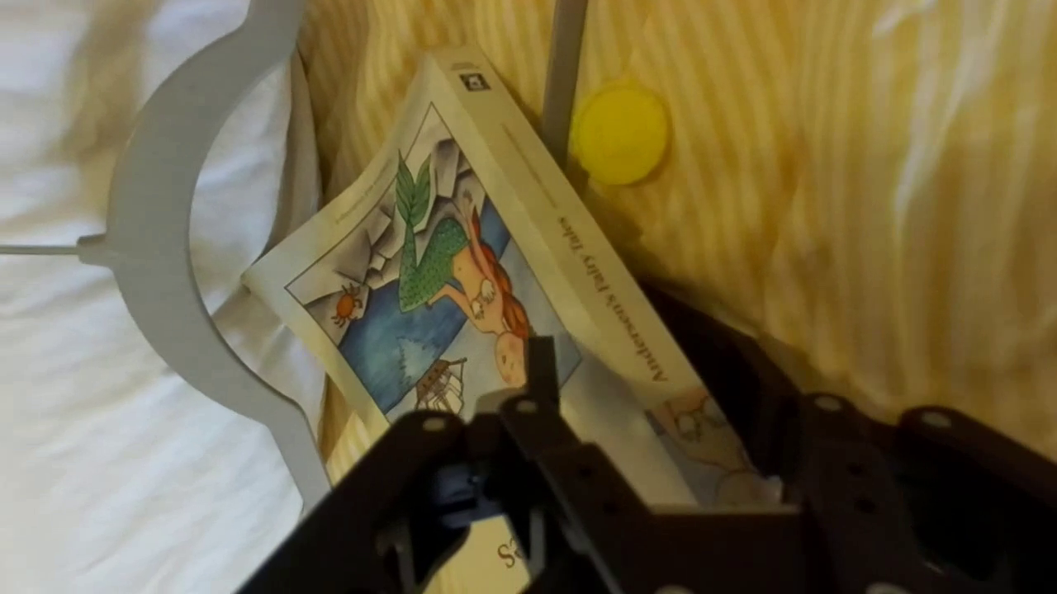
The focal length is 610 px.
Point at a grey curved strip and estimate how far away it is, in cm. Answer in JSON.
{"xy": [158, 207], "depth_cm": 17.2}
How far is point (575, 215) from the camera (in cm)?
17.5
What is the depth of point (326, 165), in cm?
27.3
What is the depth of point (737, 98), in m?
0.172
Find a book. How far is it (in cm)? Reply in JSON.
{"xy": [561, 223], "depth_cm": 17.3}
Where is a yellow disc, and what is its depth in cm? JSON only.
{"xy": [622, 133], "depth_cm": 19.1}
